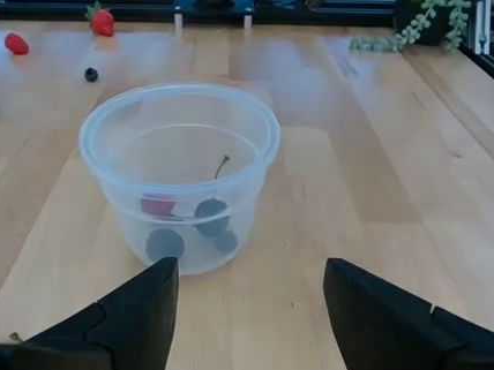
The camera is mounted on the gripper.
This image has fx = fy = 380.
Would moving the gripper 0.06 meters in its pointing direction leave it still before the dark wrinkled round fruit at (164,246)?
Yes.
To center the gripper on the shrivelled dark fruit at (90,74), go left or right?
left
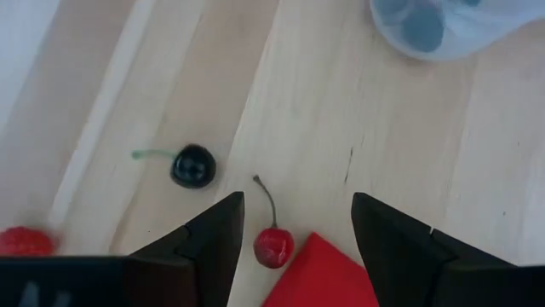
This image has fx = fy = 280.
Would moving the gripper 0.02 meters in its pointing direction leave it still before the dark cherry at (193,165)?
Yes.
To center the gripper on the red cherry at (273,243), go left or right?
left
